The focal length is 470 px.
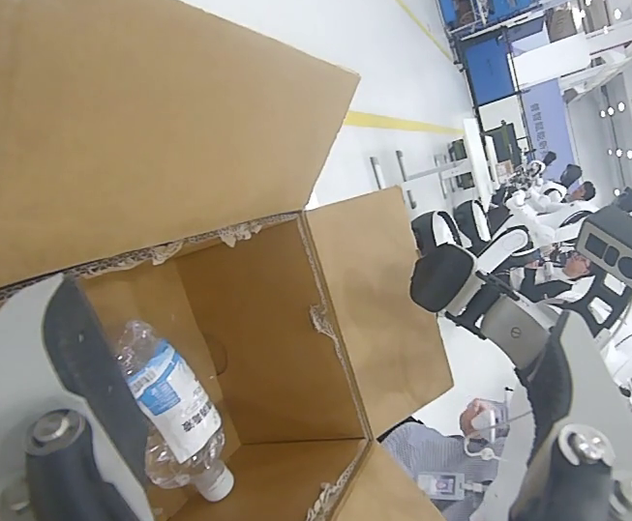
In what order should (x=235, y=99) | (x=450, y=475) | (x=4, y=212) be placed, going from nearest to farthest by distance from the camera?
1. (x=4, y=212)
2. (x=235, y=99)
3. (x=450, y=475)

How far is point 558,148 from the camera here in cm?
695.0

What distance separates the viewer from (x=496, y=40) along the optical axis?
23.493 ft

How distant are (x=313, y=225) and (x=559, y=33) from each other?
821.8 cm

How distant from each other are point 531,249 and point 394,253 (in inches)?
129.29

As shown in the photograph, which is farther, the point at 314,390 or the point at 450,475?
the point at 450,475

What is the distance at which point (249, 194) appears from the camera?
1.023ft

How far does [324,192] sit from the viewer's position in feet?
8.04

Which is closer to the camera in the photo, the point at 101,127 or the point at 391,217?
the point at 101,127

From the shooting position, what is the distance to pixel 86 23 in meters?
0.15

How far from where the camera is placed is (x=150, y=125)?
20.1 cm

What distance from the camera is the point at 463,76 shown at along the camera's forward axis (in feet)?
25.81

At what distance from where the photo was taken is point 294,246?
418mm

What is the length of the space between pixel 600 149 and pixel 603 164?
0.25 metres

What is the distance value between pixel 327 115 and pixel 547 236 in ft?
10.48

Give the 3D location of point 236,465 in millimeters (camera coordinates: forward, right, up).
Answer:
(458, -81, -207)

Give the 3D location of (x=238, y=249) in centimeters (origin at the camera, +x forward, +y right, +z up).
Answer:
(44.4, -7.3, 1.0)

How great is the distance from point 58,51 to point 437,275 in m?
0.30

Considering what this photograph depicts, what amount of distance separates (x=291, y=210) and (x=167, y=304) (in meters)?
0.17

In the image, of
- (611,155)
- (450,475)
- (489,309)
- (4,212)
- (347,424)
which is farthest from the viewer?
(611,155)

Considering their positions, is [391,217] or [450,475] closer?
[391,217]

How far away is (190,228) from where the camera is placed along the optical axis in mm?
273

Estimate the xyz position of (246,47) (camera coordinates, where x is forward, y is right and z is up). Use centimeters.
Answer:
(22.6, -3.3, 10.0)
